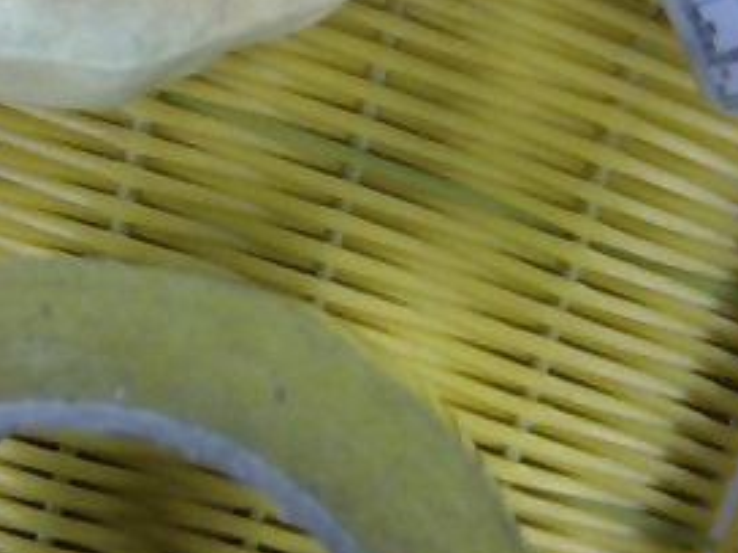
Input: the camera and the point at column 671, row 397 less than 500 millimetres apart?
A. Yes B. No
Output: A
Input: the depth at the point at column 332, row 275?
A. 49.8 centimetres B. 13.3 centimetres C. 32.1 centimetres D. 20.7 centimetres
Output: D
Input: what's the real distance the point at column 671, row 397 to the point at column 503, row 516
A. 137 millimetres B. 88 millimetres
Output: B
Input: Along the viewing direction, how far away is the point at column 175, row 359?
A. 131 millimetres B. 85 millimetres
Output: A
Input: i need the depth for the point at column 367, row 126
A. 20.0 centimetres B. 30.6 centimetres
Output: A
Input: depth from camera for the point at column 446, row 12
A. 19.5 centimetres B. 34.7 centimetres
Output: A
